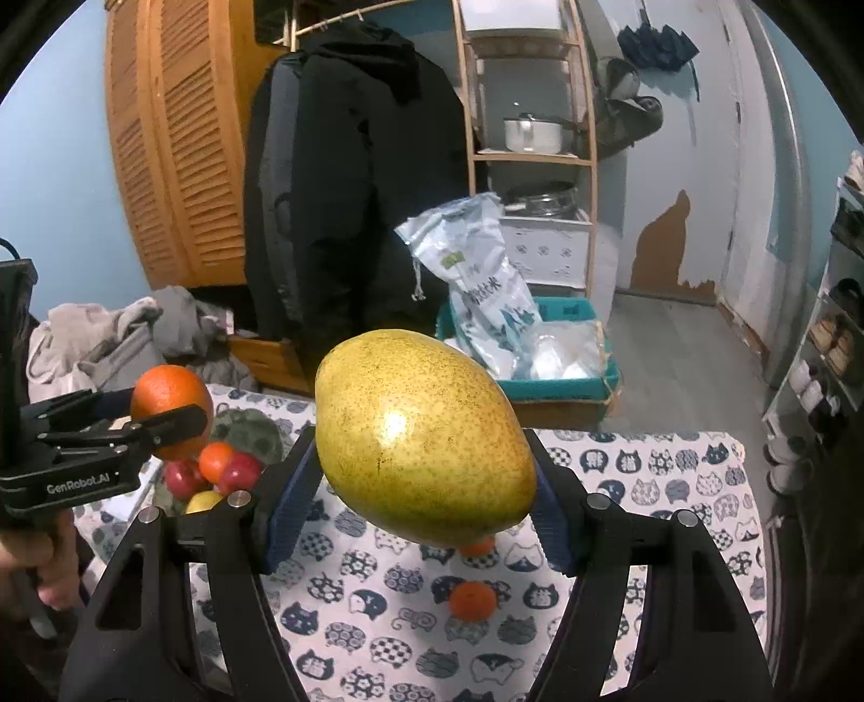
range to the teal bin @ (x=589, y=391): 20.8in
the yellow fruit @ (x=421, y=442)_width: 2.1in
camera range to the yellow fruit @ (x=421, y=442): 3.0in
